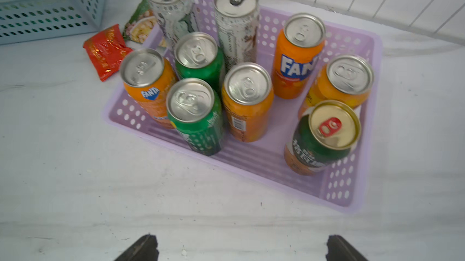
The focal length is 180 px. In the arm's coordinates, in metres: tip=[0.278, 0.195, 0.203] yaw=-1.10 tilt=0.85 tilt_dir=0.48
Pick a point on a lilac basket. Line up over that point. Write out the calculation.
Lilac basket: at (335, 188)
Going straight down, the gripper lands at: (244, 229)
Gap right in the picture ≈ 0.125 m
Gap up in the picture ≈ 0.050 m
Picture right, in the arm's axes = (cos(yaw), sin(yaw)) = (cos(-1.10), sin(-1.10)) = (0.454, -0.891)
Picture up, in the arm's axes = (-sin(yaw), cos(yaw)) = (0.891, 0.454)
Move = gap right × picture right + gap up × picture up = 0.125 × (0.454, -0.891) + 0.050 × (0.891, 0.454) = (0.101, -0.089) m
Target = tip + move = (0.278, 0.195) + (0.101, -0.089) = (0.379, 0.106) m
Length of the move = √(0.101² + (-0.089)²) = 0.135 m
Lined up already (within 0.02 m)? 0.135 ≥ 0.02, so no
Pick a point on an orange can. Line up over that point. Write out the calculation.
Orange can: at (147, 74)
Going straight down, the gripper lands at: (244, 229)
Gap right in the picture ≈ -0.119 m
Gap up in the picture ≈ 0.164 m
Picture right, in the arm's axes = (cos(yaw), sin(yaw)) = (cos(-1.10), sin(-1.10)) = (0.454, -0.891)
Picture up, in the arm's axes = (-sin(yaw), cos(yaw)) = (0.891, 0.454)
Move = gap right × picture right + gap up × picture up = -0.119 × (0.454, -0.891) + 0.164 × (0.891, 0.454) = (0.092, 0.180) m
Target = tip + move = (0.278, 0.195) + (0.092, 0.180) = (0.370, 0.375) m
Length of the move = √(0.092² + 0.180²) = 0.202 m
Lined up already (within 0.02 m)? 0.202 ≥ 0.02, so no
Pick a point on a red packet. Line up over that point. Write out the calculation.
Red packet: at (105, 48)
Going straight down, the gripper lands at: (244, 229)
Gap right in the picture ≈ -0.280 m
Gap up in the picture ≈ 0.306 m
Picture right, in the arm's axes = (cos(yaw), sin(yaw)) = (cos(-1.10), sin(-1.10)) = (0.454, -0.891)
Picture up, in the arm's axes = (-sin(yaw), cos(yaw)) = (0.891, 0.454)
Move = gap right × picture right + gap up × picture up = -0.280 × (0.454, -0.891) + 0.306 × (0.891, 0.454) = (0.146, 0.388) m
Target = tip + move = (0.278, 0.195) + (0.146, 0.388) = (0.424, 0.583) m
Length of the move = √(0.146² + 0.388²) = 0.415 m
Lined up already (within 0.02 m)? 0.415 ≥ 0.02, so no
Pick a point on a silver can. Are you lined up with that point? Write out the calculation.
Silver can: at (237, 7)
Going straight down, the gripper lands at: (244, 229)
Gap right in the picture ≈ -0.010 m
Gap up in the picture ≈ 0.226 m
Picture right, in the arm's axes = (cos(yaw), sin(yaw)) = (cos(-1.10), sin(-1.10)) = (0.454, -0.891)
Picture up, in the arm's axes = (-sin(yaw), cos(yaw)) = (0.891, 0.454)
Move = gap right × picture right + gap up × picture up = -0.010 × (0.454, -0.891) + 0.226 × (0.891, 0.454) = (0.197, 0.112) m
Target = tip + move = (0.278, 0.195) + (0.197, 0.112) = (0.475, 0.307) m
Length of the move = √(0.197² + 0.112²) = 0.227 m
Lined up (within 0.02 m)? 0.227 ≥ 0.02, so no
